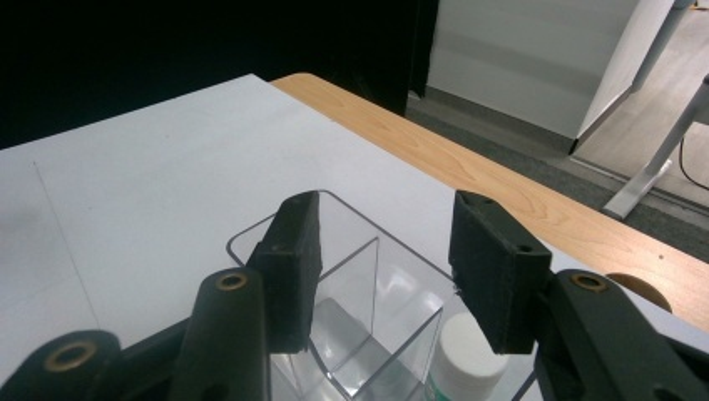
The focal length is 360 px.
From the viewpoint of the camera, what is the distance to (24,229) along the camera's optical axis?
0.311 meters

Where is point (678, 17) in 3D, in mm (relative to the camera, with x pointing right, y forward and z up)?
(1577, 1763, 889)

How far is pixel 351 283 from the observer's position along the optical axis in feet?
0.576

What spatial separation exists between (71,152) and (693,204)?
1778mm

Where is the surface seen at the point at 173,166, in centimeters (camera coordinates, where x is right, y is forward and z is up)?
(-19.0, 38.0, 3.5)

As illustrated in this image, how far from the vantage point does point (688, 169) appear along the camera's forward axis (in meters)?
1.448

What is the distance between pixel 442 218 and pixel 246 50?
82.6 cm

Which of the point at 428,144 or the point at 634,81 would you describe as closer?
the point at 428,144

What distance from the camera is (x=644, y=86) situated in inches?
81.44

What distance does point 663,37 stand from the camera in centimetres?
181.0

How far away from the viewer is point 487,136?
1668mm

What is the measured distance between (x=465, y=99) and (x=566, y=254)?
5.287 feet

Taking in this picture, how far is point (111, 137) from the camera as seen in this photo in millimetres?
419

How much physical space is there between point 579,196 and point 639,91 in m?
1.158

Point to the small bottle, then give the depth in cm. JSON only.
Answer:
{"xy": [465, 356], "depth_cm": 12.8}

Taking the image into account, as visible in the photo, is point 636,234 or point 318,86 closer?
point 636,234

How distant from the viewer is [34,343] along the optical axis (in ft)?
0.777
